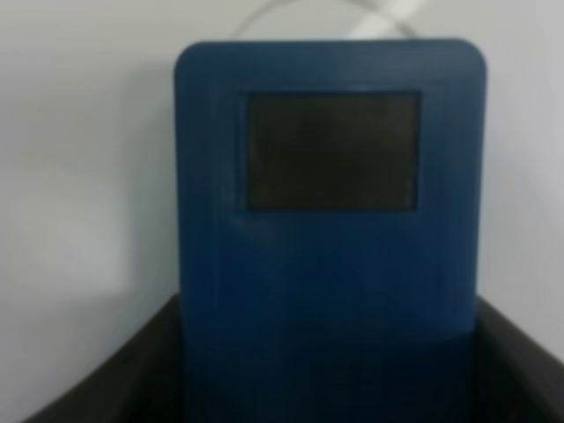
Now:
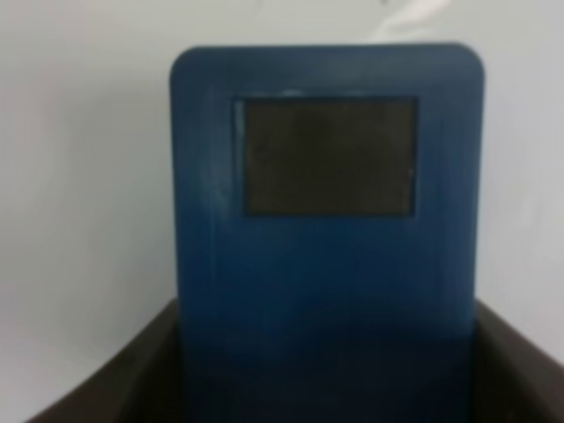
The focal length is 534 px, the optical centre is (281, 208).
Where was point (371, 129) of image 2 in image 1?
moved
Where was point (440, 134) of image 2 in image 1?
moved
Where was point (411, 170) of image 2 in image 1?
moved
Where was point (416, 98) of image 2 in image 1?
moved
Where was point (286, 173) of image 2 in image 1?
moved
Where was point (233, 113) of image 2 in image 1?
moved
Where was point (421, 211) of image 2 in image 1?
moved
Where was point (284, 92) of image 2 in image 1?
moved
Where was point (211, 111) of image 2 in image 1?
moved
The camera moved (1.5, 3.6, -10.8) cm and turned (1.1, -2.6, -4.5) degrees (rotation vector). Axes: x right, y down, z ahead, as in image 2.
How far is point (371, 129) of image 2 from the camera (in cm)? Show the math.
In image 1: it moved, so can't triangulate
Depth by eye ~ 8.5 cm
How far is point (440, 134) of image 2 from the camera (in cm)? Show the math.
In image 1: it moved, so can't triangulate
Depth by eye ~ 8.5 cm
